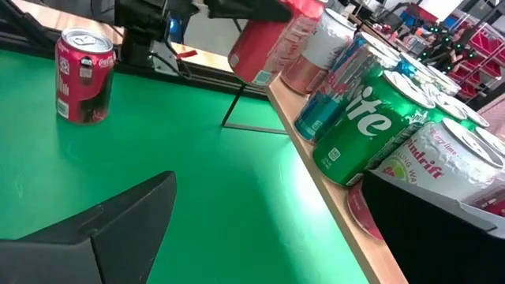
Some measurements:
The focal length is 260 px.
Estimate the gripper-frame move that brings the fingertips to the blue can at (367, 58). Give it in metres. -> 0.110 to the right, then 0.041 up, then 0.183 forward
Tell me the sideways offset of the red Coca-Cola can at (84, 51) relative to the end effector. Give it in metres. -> 0.206 to the left
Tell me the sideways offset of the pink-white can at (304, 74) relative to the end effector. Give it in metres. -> 0.071 to the right
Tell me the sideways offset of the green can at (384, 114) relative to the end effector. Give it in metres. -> 0.109 to the right
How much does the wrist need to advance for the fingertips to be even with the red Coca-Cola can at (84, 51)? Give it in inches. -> 8.6
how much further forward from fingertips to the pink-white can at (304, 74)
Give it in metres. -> 0.310
